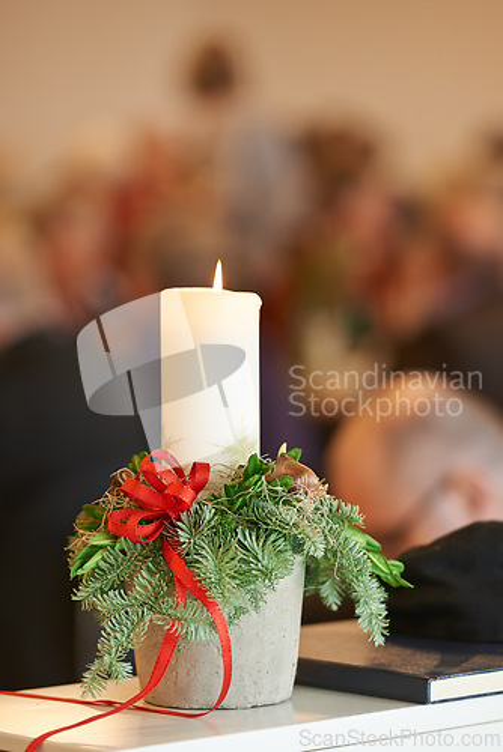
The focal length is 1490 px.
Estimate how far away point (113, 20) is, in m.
1.439
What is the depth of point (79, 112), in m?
1.393
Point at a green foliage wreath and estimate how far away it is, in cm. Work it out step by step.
Position in the image: (225, 558)
Edge pixels: (77, 588), (375, 540)
Size in the image = sqrt((375 - 77)^2 + (588 - 540)^2) = 302 px
Physical size ≈ 22.4 cm
Depth = focal length * physical size / size in the image = 1490 * 22.4 / 302 = 110.5 cm
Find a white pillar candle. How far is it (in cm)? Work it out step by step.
Position in the image: (210, 373)
Edge pixels: (208, 288), (211, 462)
Size in the image = sqrt((211 - 208)^2 + (462 - 288)^2) = 174 px
Physical size ≈ 13.3 cm
Depth = focal length * physical size / size in the image = 1490 * 13.3 / 174 = 113.9 cm
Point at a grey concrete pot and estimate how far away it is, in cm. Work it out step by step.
Position in the image: (247, 658)
Edge pixels: (146, 698), (298, 626)
Size in the image = sqrt((298 - 146)^2 + (698 - 626)^2) = 168 px
Physical size ≈ 12.6 cm
Depth = focal length * physical size / size in the image = 1490 * 12.6 / 168 = 111.8 cm
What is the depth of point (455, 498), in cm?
165.6
